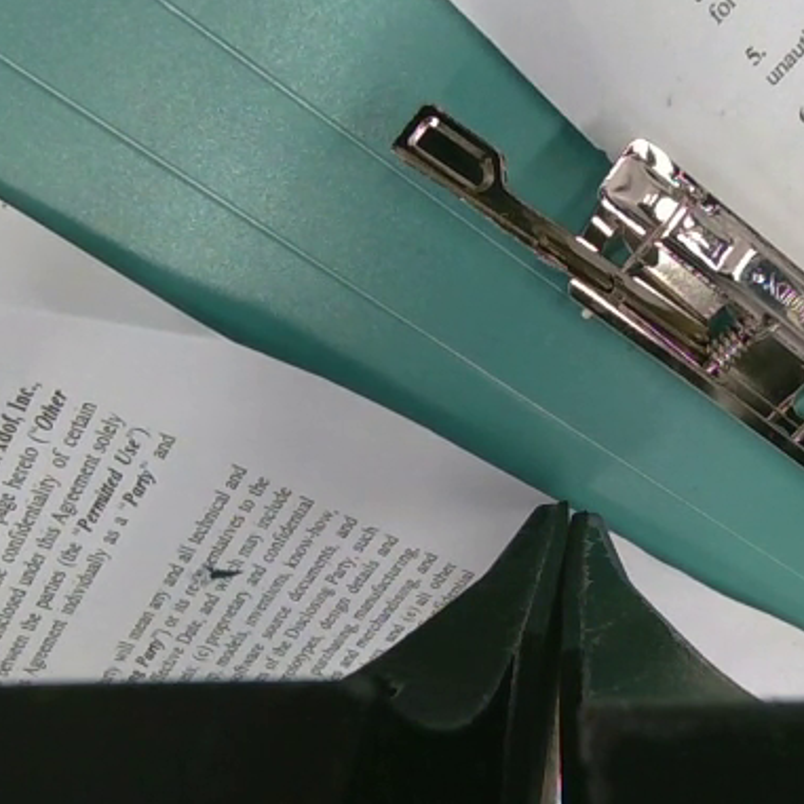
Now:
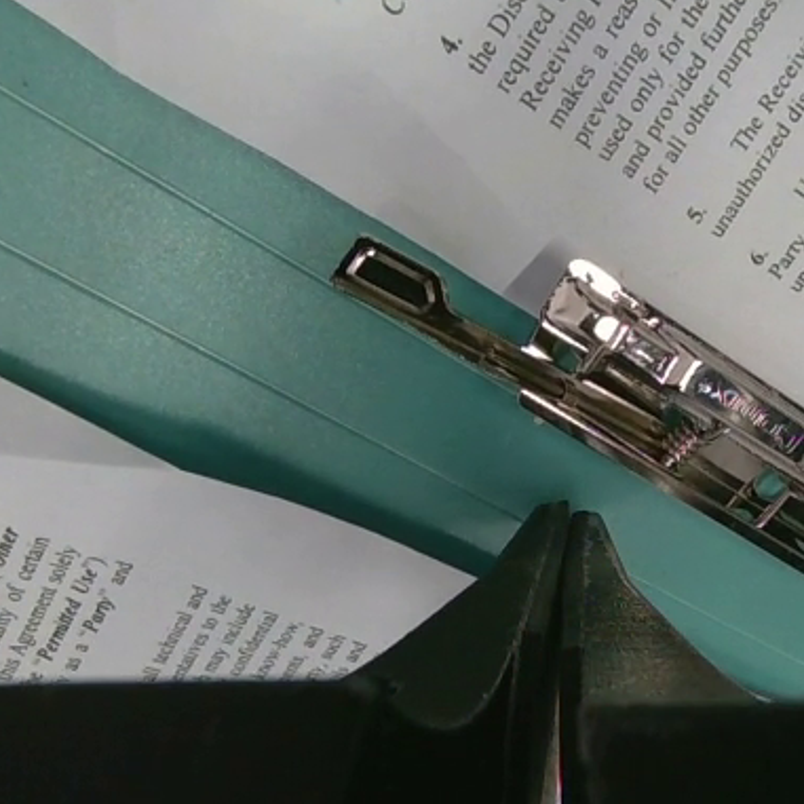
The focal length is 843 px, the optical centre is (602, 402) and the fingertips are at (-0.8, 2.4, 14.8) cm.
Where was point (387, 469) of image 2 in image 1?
[432, 360]
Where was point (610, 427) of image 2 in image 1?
[656, 327]
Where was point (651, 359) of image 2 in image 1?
[706, 245]
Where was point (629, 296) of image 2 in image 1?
[689, 180]
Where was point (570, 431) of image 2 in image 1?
[617, 325]
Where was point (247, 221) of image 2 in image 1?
[309, 90]
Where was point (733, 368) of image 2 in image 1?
[786, 262]
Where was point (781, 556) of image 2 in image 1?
out of view
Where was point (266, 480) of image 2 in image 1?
[314, 359]
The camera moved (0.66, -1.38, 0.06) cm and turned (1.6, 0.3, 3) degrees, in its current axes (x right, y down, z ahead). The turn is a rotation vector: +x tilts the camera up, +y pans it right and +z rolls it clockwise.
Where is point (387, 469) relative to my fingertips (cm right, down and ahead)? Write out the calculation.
In image 1: (432, 360)
Lens distortion: small
Without the rotation = (432, 360) rotated by (-1.6, -0.3, -3) degrees = (426, 393)
Shift in y = 393 - 469 = -76 px
Pixels from centre = 393 - 402 = -9 px
Depth = (focal length * move down - pixels from centre * move ahead) / shift = (843 * (-1.38) - (-9) * 0.06) / (-76) = (-1163.34 - (-0.54)) / (-76) = -1162.8 / (-76) = 15.3 cm
Right of the camera = (x - centre x) * depth / focal length = (387 - 602) * 15.3 / 843 = -3.9 cm
Down from the camera = (y - centre y) * depth / focal length = (469 - 402) * 15.3 / 843 = 1.2 cm
From the fingertips = (right, down, depth) - fingertips = (-3.9, 1.2, 15.3) - (-0.8, 2.4, 14.8) = (-3.1, -1.2, 0.5) cm
Would the fingertips close on that exact spot? maybe
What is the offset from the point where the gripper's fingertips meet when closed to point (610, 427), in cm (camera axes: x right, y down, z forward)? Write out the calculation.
In image 1: (656, 327)
Lens distortion: small
Without the rotation = (656, 327) rotated by (-1.6, -0.3, -3) degrees = (648, 348)
Shift in y = 348 - 427 = -79 px
Pixels from centre = 348 - 402 = -54 px
Depth = (focal length * move down - pixels from centre * move ahead) / shift = (843 * (-1.38) - (-54) * 0.06) / (-79) = (-1163.34 - (-3.24)) / (-79) = -1160.1 / (-79) = 14.7 cm
Right of the camera = (x - centre x) * depth / focal length = (610 - 602) * 14.7 / 843 = 0.1 cm
Down from the camera = (y - centre y) * depth / focal length = (427 - 402) * 14.7 / 843 = 0.4 cm
From the fingertips = (right, down, depth) - fingertips = (0.1, 0.4, 14.7) - (-0.8, 2.4, 14.8) = (0.9, -2.0, -0.1) cm
Would the fingertips close on that exact spot? maybe
